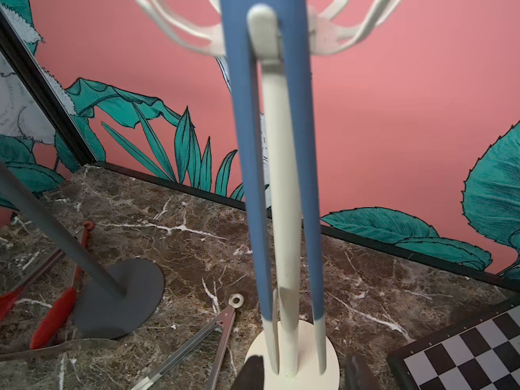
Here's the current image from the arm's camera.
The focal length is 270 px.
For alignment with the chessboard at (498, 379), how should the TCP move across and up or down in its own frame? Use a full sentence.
It's 26.8 cm to the right and 26.0 cm down in the gripper's frame.
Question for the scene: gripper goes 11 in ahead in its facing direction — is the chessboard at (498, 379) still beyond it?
no
